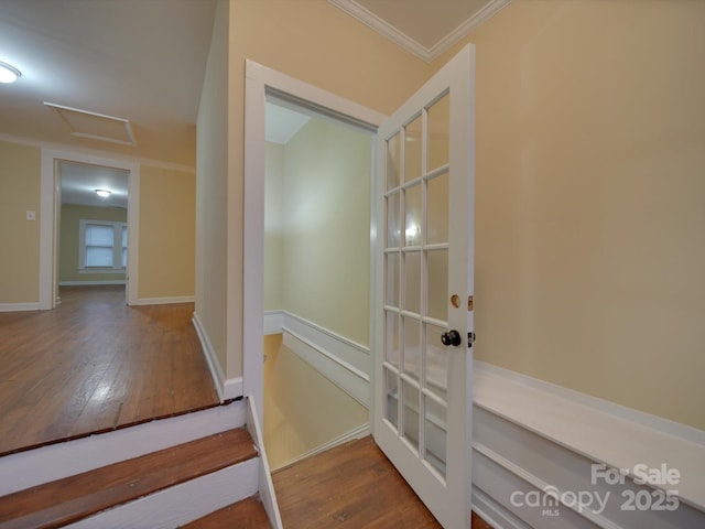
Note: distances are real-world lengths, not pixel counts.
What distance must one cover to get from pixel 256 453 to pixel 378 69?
88.4 inches

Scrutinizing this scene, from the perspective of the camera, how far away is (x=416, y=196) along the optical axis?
147cm

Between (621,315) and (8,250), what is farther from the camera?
(8,250)

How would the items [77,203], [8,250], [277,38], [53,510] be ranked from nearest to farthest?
[53,510] < [277,38] < [8,250] < [77,203]

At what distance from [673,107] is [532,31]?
81 cm

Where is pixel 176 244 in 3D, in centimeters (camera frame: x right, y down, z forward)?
(-281, -33, 429)

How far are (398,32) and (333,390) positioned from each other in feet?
9.63

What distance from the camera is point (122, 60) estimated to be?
6.74 ft

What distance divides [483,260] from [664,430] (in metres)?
1.00

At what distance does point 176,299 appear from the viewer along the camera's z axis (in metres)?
4.32

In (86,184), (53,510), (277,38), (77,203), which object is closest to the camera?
(53,510)

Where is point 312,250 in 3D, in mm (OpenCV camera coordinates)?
(-459, -157, 3062)

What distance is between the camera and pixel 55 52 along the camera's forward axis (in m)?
1.96

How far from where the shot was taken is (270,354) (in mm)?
3936

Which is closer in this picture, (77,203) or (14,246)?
(14,246)

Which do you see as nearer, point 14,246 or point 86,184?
point 14,246

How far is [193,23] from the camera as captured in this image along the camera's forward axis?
173cm

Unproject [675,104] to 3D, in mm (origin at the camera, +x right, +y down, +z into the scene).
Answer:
(1250, -620, 1037)

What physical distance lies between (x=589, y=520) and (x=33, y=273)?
5.50 meters

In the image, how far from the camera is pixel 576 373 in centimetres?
127

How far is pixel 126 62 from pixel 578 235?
327cm

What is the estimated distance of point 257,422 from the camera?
1.23 m

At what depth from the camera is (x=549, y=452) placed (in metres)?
1.02
